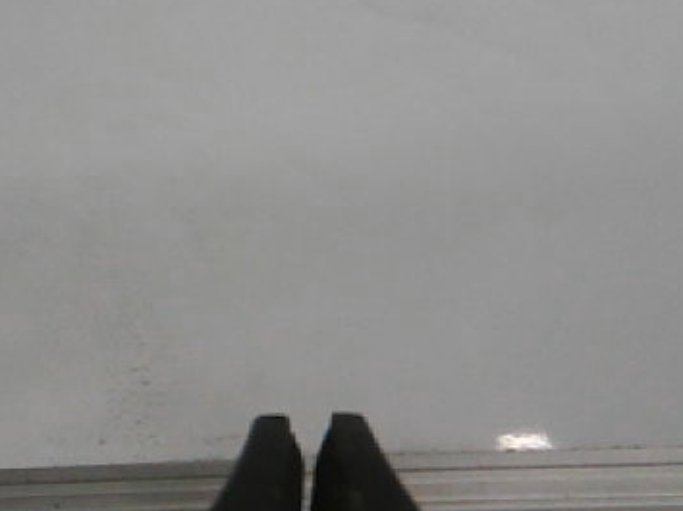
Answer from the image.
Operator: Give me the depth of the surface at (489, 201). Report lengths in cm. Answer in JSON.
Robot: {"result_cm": 16.9}
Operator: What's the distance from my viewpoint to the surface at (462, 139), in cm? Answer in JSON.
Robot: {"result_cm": 17.0}
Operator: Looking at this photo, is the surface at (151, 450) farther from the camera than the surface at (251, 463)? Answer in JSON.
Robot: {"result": true}
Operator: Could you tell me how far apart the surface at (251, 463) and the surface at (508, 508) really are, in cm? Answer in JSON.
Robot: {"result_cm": 7.4}
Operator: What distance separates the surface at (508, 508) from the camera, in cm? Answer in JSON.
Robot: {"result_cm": 16.0}
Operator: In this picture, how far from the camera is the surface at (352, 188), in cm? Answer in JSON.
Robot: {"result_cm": 17.1}
